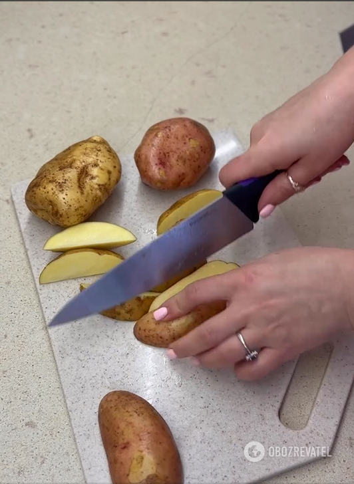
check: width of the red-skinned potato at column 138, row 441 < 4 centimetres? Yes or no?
no
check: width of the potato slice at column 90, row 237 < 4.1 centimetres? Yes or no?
yes
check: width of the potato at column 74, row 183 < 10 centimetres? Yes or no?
yes
